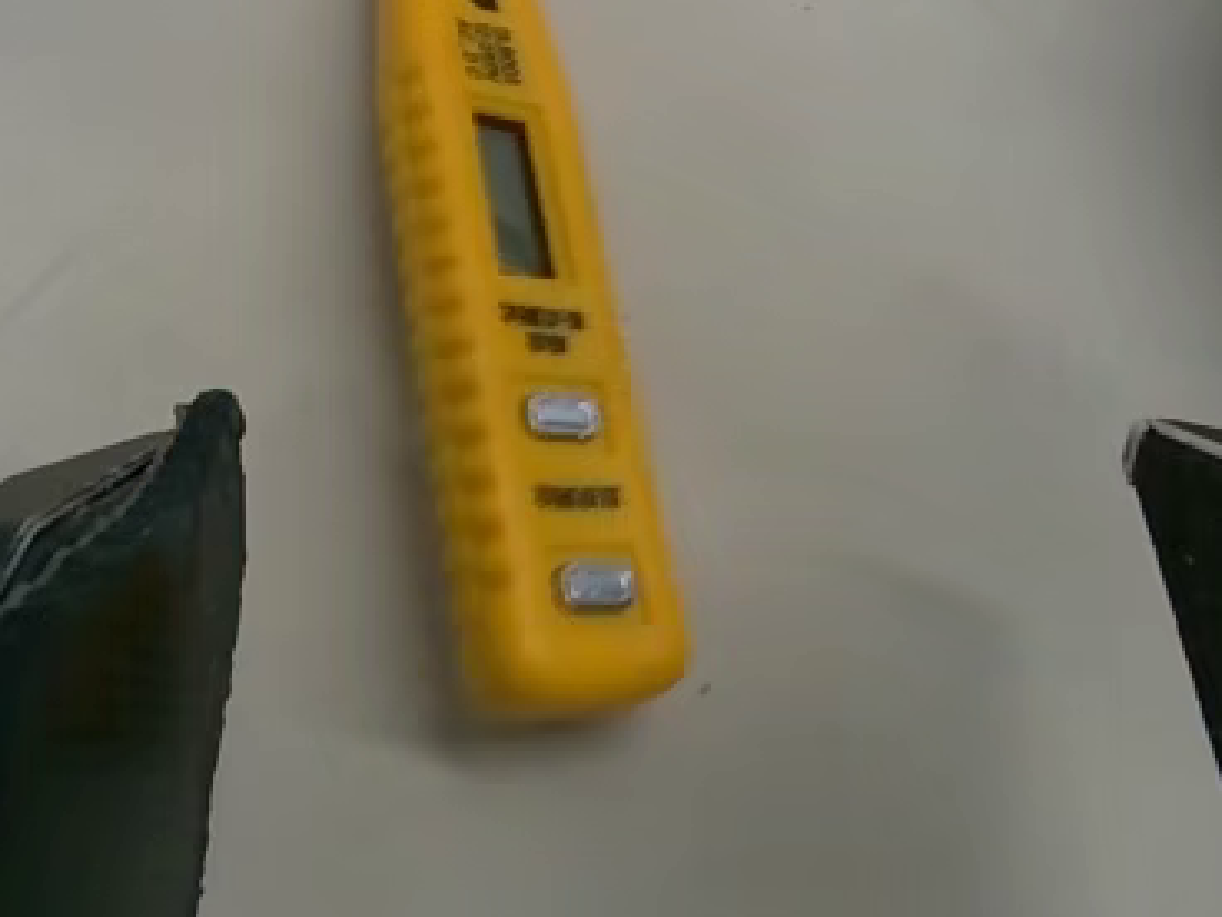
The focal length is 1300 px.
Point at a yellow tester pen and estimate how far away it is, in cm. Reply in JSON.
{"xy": [516, 280], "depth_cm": 10.9}
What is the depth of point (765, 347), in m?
0.118
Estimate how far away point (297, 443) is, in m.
0.107
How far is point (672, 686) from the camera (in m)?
0.102
